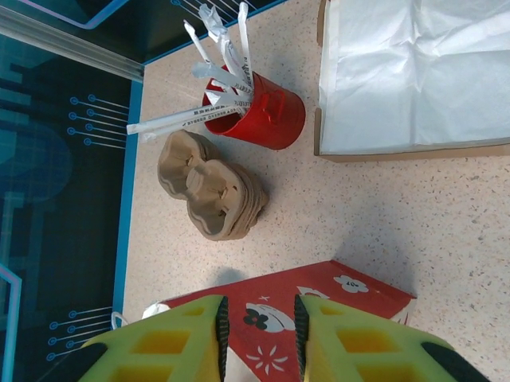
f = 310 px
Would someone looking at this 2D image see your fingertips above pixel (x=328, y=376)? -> Yes
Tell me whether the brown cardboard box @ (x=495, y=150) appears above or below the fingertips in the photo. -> Above
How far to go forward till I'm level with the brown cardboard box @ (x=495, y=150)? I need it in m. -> Approximately 0.20 m
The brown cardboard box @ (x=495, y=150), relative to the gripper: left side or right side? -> Right
